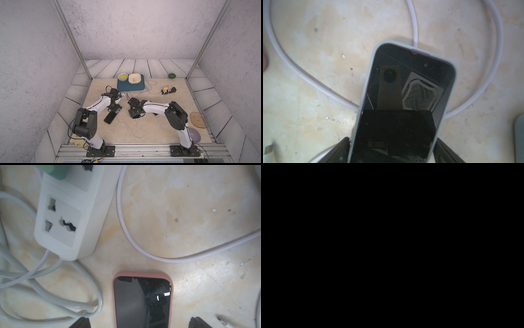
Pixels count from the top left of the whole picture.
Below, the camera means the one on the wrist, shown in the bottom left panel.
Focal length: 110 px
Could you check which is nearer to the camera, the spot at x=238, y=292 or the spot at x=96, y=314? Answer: The spot at x=238, y=292
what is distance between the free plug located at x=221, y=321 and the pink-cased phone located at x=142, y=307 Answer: 97 mm
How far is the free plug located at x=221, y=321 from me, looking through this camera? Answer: 120 mm
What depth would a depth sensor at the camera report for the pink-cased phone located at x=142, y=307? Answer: 131 mm
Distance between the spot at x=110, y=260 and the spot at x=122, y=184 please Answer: 77 mm
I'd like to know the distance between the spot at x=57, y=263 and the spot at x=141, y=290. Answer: 102 mm
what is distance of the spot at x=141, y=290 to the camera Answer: 127 mm
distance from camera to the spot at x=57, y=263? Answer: 128 mm
